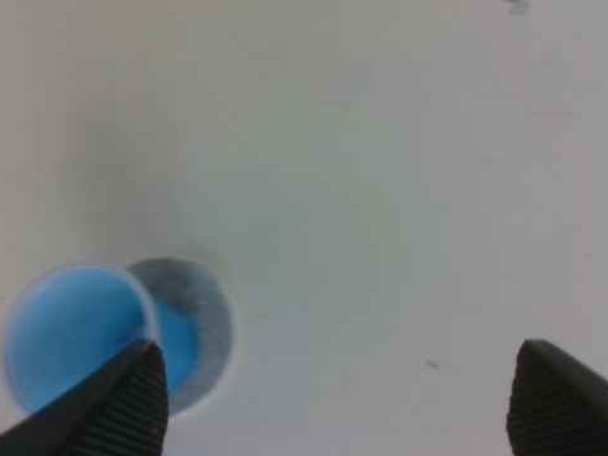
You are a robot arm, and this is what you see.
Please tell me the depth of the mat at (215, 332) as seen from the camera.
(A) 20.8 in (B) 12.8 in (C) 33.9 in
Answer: (B)
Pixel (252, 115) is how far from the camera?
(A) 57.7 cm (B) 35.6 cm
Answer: (B)
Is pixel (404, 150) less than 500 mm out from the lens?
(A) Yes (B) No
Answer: (A)
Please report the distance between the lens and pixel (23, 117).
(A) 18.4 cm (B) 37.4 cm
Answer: (B)
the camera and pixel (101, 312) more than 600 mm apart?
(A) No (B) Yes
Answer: (A)
